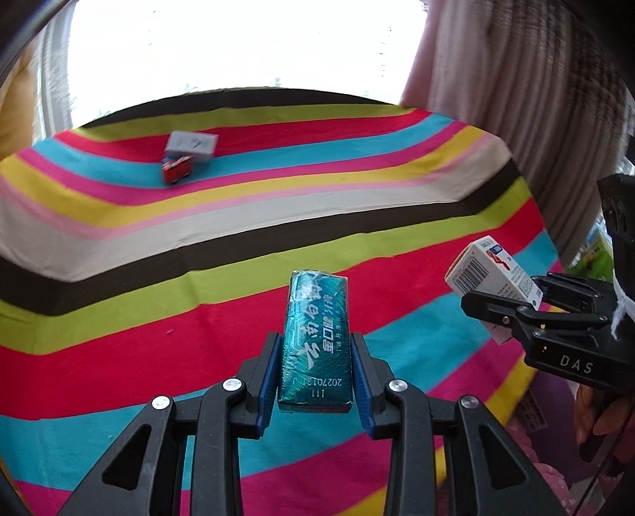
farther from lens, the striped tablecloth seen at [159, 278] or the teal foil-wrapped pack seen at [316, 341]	striped tablecloth
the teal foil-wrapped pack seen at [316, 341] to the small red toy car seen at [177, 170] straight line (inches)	15
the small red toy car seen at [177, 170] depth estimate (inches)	13
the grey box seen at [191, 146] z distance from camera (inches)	14
